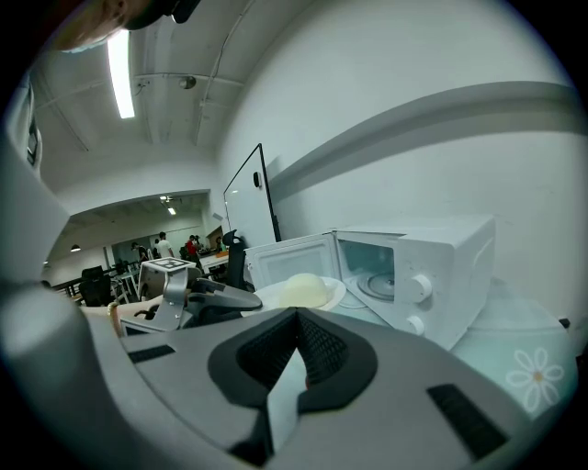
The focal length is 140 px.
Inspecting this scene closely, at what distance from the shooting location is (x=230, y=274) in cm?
150.0

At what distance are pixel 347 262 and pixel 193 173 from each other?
311.3cm

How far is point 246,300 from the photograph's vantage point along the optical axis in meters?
0.197

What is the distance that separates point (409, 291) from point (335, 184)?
2.689 ft

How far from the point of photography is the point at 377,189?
68.3cm

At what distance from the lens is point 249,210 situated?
4.139ft

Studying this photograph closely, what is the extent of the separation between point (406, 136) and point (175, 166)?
3.373 metres

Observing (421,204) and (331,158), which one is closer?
(421,204)

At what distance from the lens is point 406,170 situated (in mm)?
543

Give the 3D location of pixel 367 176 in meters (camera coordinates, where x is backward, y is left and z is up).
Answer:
(-0.707, -0.407, 0.343)

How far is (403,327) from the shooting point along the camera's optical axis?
194 mm

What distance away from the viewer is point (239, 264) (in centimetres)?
138.4

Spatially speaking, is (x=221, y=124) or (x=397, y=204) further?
(x=221, y=124)

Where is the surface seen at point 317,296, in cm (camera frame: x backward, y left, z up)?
(-20.8, -3.4, -9.5)

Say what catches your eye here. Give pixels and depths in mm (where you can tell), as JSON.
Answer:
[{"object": "microwave", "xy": [449, 257]}, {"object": "dish", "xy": [330, 295], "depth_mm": 223}, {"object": "turntable", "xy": [375, 285], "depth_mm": 439}]

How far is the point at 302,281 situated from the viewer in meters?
0.224

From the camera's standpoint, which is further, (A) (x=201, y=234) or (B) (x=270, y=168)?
(A) (x=201, y=234)

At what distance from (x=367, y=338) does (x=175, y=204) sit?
19.923 ft
